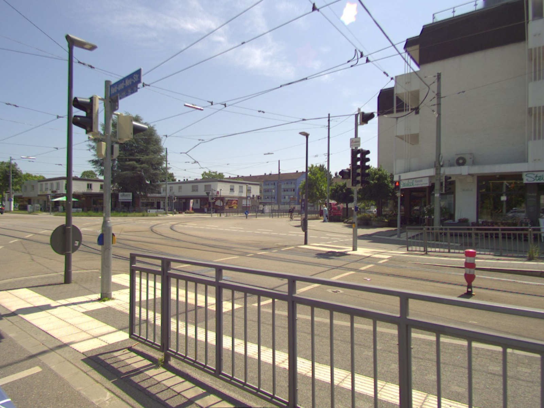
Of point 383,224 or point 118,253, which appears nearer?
point 118,253

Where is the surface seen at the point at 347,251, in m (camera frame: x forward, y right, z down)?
(11.79, 2.55, 1.58)

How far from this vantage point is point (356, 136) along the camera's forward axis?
12.8 meters

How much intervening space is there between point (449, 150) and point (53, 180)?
2866 inches

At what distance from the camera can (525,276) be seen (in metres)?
8.27

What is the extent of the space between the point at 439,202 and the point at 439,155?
475 centimetres

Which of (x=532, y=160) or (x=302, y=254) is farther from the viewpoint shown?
(x=532, y=160)

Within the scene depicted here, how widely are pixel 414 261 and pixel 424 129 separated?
13.9 meters

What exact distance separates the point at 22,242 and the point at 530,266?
52.2 ft

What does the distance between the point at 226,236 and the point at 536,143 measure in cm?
1520

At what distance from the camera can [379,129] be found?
33.0 m

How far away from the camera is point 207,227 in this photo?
2329 centimetres

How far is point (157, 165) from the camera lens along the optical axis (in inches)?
2457

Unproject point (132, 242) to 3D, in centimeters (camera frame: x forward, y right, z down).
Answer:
(1306, -556, 150)

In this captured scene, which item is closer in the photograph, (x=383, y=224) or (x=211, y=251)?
(x=211, y=251)

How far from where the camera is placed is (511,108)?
62.2ft

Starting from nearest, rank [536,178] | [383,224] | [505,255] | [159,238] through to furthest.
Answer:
1. [505,255]
2. [159,238]
3. [536,178]
4. [383,224]

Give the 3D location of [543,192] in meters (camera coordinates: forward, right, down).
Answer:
(18.26, 13.63, -0.58)

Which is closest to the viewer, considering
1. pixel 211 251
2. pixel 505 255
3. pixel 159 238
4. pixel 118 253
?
pixel 118 253

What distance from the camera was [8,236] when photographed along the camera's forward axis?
14.2 meters

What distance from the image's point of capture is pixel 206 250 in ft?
37.0

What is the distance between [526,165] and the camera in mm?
17103

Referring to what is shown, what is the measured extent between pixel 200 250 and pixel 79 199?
199 feet
